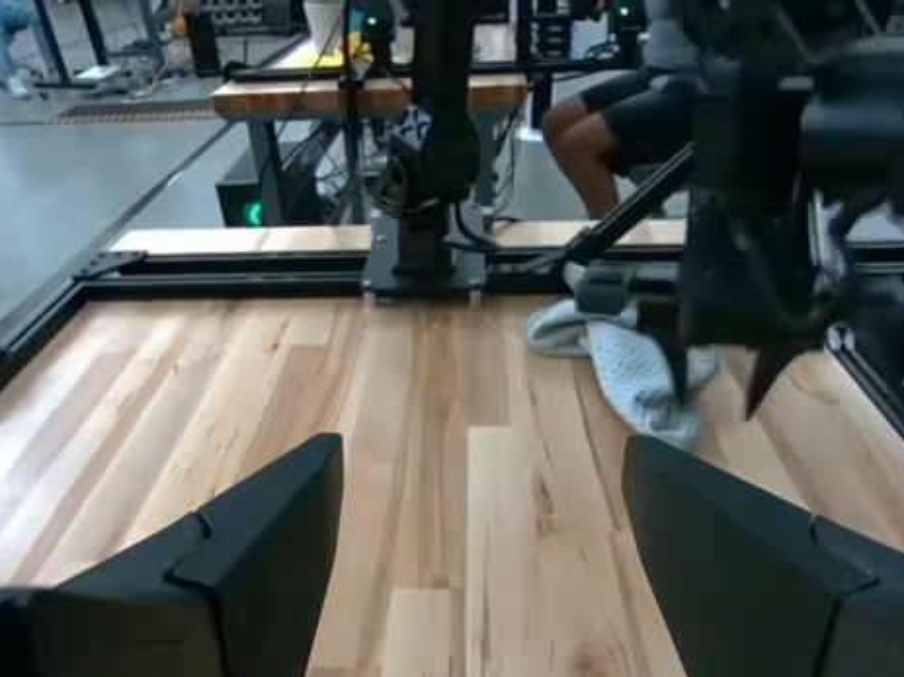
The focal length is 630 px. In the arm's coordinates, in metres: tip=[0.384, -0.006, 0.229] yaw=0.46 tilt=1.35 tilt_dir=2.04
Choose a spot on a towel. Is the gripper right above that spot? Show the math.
Towel: pixel (627, 367)
Going straight down, the gripper lands: below the image
Gap right in the image: about 0.128 m
Gap up in the image: about 0.331 m
Image right, in the arm's axes = (cos(yaw), sin(yaw)) = (cos(0.46), sin(0.46)) = (0.896, 0.444)
Image up, in the arm's axes = (-sin(yaw), cos(yaw)) = (-0.444, 0.896)
Move = gap right * image right + gap up * image up = 0.128 * (0.896, 0.444) + 0.331 * (-0.444, 0.896) = (-0.032, 0.353) m
New position = tip + move = (0.384, -0.006) + (-0.032, 0.353) = (0.352, 0.347) m
Length of the move = sqrt((-0.032)^2 + 0.353^2) = 0.354 m
Lined up (within 0.02 m)? 0.354 >= 0.02, so no
